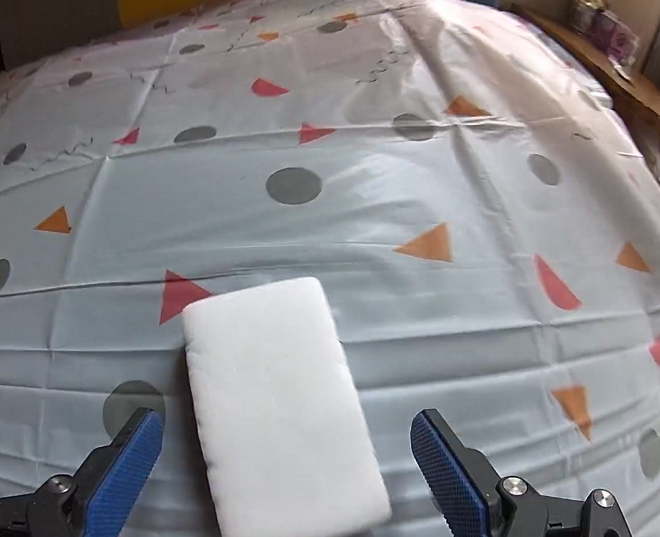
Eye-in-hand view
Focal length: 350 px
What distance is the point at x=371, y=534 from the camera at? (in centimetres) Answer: About 10.4 centimetres.
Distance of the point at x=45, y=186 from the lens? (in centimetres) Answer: About 19.2 centimetres.
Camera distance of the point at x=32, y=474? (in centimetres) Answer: About 9.4 centimetres.
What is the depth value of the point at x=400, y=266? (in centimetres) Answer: About 16.7 centimetres.
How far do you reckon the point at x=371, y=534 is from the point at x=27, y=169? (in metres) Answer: About 0.356 metres.
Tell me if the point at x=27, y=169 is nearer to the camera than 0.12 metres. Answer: No.
